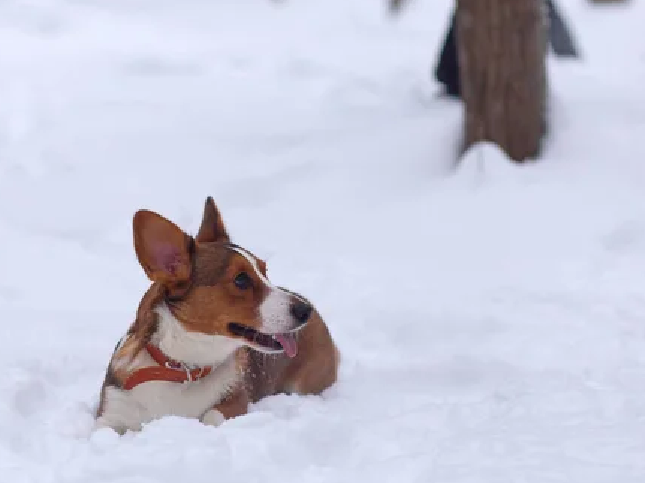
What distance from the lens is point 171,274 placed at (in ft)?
15.3

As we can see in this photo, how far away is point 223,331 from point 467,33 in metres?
4.54

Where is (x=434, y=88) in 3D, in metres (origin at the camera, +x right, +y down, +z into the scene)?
(1.21, -1.64, 12.32)

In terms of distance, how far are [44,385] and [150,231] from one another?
1.24 metres

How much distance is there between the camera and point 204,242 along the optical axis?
16.3 feet

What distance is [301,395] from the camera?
5352 millimetres

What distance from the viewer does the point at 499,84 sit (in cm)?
842

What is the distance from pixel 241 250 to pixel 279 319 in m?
0.40

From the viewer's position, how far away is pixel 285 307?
464cm

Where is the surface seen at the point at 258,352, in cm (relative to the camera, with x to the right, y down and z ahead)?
(-28, 49, 508)

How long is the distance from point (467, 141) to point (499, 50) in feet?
2.52

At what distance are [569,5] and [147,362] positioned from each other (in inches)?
694

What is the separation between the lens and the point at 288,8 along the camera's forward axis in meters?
20.6

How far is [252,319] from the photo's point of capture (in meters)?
4.64

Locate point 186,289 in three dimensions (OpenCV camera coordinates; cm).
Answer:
(-55, 19, 467)

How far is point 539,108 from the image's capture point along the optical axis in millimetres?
8616

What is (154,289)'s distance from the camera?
4.78 m
